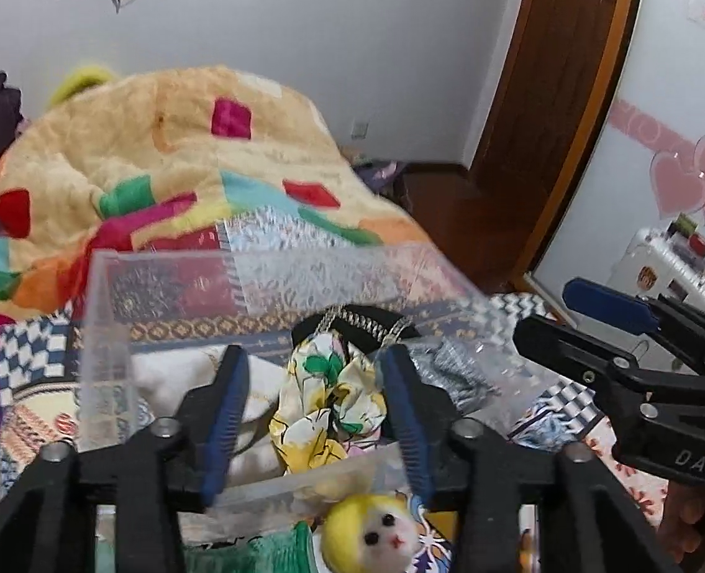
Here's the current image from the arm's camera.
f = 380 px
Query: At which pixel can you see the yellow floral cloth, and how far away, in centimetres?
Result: (327,408), 18 centimeters
